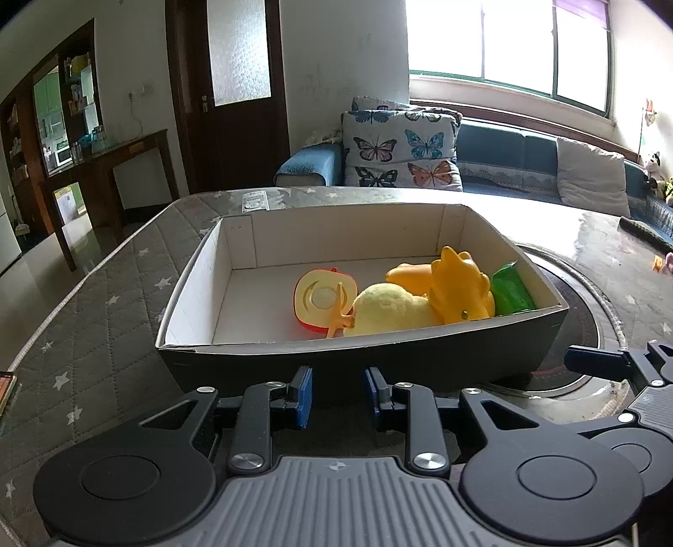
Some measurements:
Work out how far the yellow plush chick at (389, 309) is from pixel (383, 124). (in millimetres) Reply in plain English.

The distance of the yellow plush chick at (389, 309) from pixel (383, 124) is about 1497 millimetres.

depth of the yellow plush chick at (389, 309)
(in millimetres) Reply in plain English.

The yellow plush chick at (389, 309) is at a depth of 205 millimetres.

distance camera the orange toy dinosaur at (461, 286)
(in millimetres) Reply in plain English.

The z-distance from the camera to the orange toy dinosaur at (461, 286) is 199 millimetres.

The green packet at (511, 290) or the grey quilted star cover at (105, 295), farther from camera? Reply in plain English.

Seen from the camera, of the green packet at (511, 290) and the grey quilted star cover at (105, 295) the further one is the grey quilted star cover.

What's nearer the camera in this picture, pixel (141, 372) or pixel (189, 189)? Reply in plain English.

Pixel (141, 372) and pixel (189, 189) differ in depth, and the closer of them is pixel (141, 372).

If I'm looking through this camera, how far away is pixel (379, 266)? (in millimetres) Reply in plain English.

Pixel (379, 266) lies at roughly 338 millimetres from the camera.

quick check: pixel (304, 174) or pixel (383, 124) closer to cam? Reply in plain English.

Of pixel (304, 174) and pixel (383, 124), nearest the camera position is pixel (304, 174).

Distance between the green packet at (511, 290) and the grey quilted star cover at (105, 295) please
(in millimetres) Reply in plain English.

The real-world distance between the green packet at (511, 290) and the grey quilted star cover at (105, 295) is approximately 463 millimetres.

